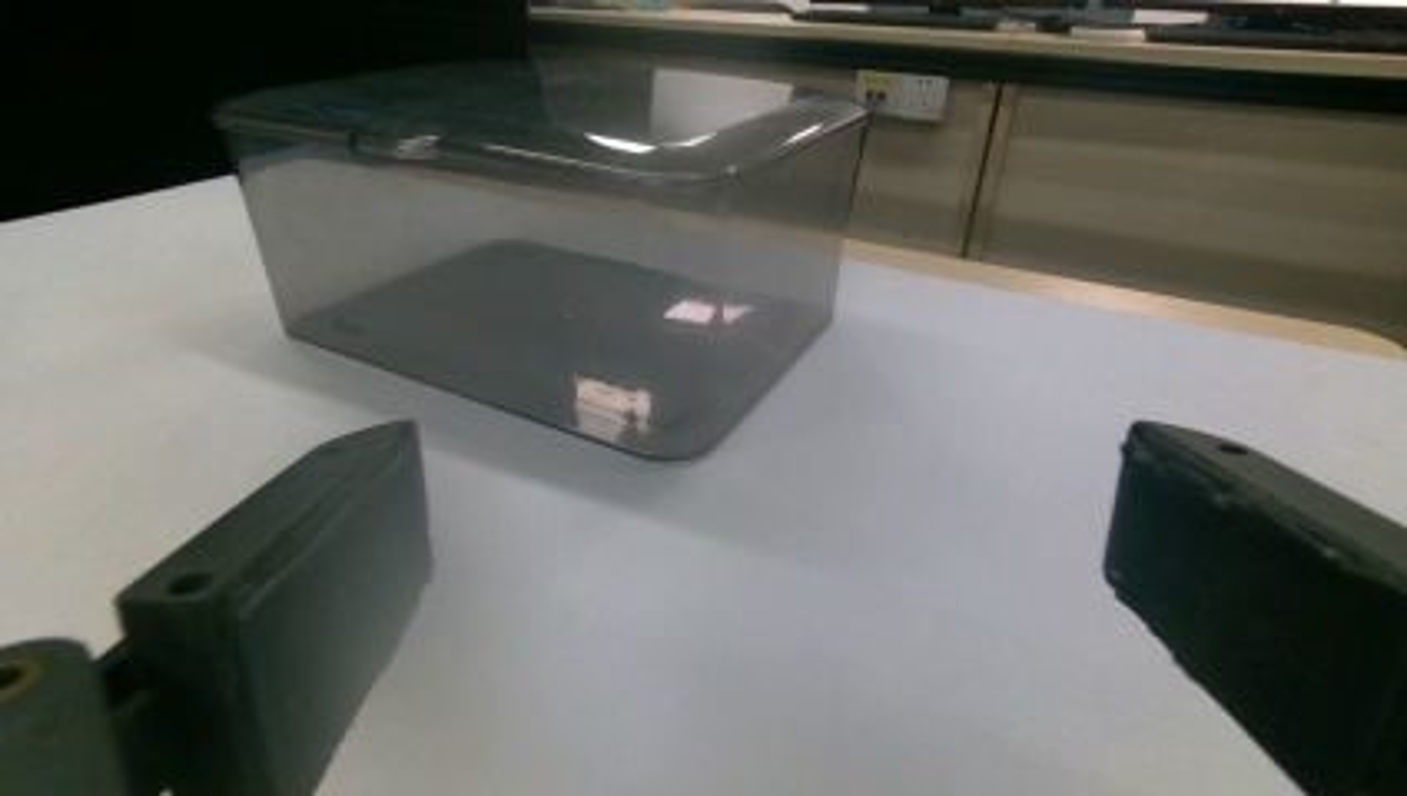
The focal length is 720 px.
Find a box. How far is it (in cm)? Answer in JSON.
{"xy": [549, 230], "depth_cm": 22.7}
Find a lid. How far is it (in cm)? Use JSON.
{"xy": [652, 127], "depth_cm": 23.8}
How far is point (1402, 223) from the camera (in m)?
1.16
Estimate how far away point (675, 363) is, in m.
0.24
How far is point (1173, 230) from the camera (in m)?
1.31
